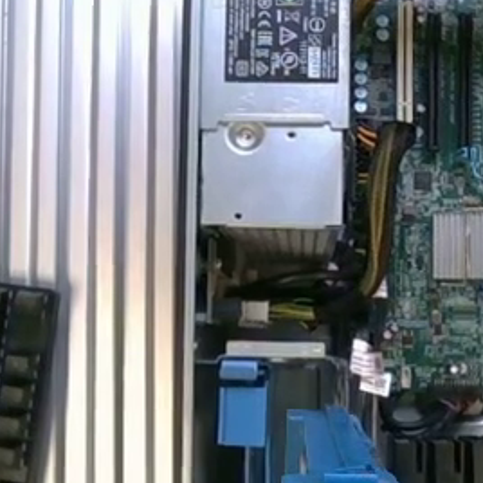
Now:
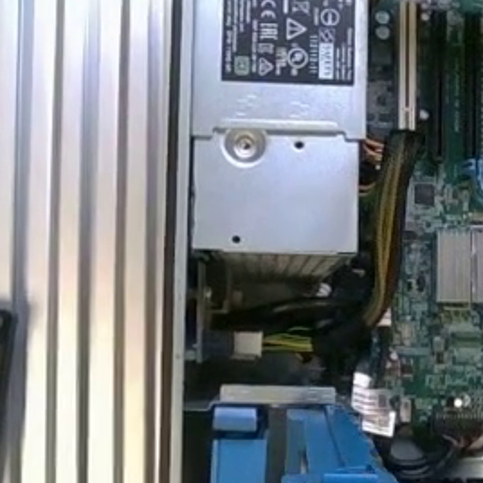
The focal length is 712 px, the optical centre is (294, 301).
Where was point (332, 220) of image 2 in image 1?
[320, 198]
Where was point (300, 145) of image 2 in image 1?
[292, 134]
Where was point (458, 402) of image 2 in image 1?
[454, 369]
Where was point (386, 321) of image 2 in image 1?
[382, 293]
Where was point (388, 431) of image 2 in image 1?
[385, 391]
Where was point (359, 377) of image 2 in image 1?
[358, 343]
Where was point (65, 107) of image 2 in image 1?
[101, 109]
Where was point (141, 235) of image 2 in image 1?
[169, 222]
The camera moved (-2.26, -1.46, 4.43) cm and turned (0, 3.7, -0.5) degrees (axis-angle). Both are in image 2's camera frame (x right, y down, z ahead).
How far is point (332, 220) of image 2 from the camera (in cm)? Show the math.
Match in image 1: (320, 198)
Lens distortion: small
Without the rotation = (320, 198) rotated by (0, -3.7, 0.5) degrees = (275, 198)
Shift in x = 275 - 332 = -57 px
Pixels from centre = 275 - 294 = -19 px
Depth = (focal length · move right - pixels from centre · move ahead) / shift = (712 · (-2.26) - (-19) · 4.43) / (-57) = (-1609.12 - (-84.17)) / (-57) = -1524.95 / (-57) = 26.8 cm
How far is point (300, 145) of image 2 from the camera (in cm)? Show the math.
Match in image 1: (292, 134)
Lens distortion: small
Without the rotation = (292, 134) rotated by (0, -3.7, 0.5) degrees = (247, 133)
Shift in x = 247 - 300 = -53 px
Pixels from centre = 247 - 294 = -47 px
Depth = (focal length · move right - pixels from centre · move ahead) / shift = (712 · (-2.26) - (-47) · 4.43) / (-53) = (-1609.12 - (-208.21)) / (-53) = -1400.91 / (-53) = 26.4 cm
